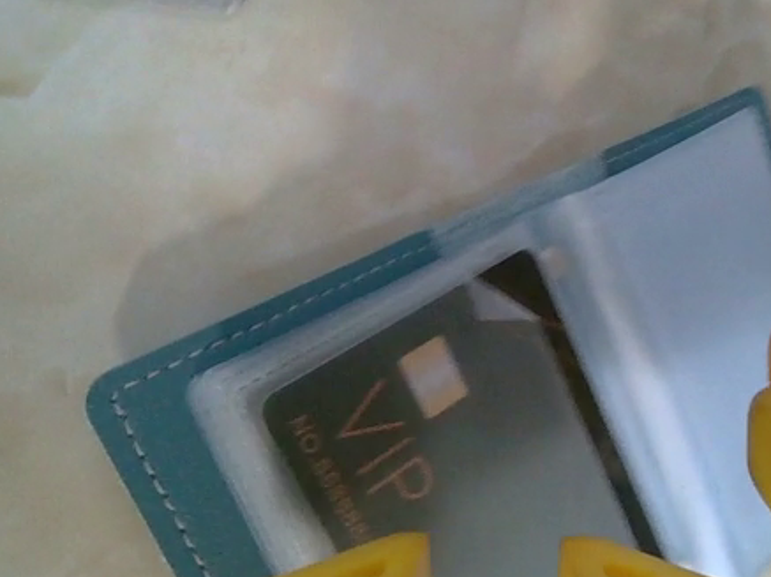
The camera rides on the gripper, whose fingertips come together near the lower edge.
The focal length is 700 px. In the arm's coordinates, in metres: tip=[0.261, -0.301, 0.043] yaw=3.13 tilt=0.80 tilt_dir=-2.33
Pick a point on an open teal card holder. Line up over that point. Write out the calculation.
Open teal card holder: pixel (159, 452)
Going straight down, the gripper lands at: (432, 545)
Offset right in the picture ≈ -0.038 m
Offset up in the picture ≈ 0.016 m
Picture right, in the arm's axes = (cos(yaw), sin(yaw)) = (cos(3.13), sin(3.13)) = (-1.000, 0.012)
Picture up, in the arm's axes = (-sin(yaw), cos(yaw)) = (-0.012, -1.000)
Move = offset right * picture right + offset up * picture up = -0.038 * (-1.000, 0.012) + 0.016 * (-0.012, -1.000) = (0.038, -0.016) m
Goal = tip + move = (0.261, -0.301) + (0.038, -0.016) = (0.299, -0.317) m
Length of the move = sqrt(0.038^2 + (-0.016)^2) = 0.041 m
Lined up before the move (within 0.02 m)? 0.041 >= 0.02, so no
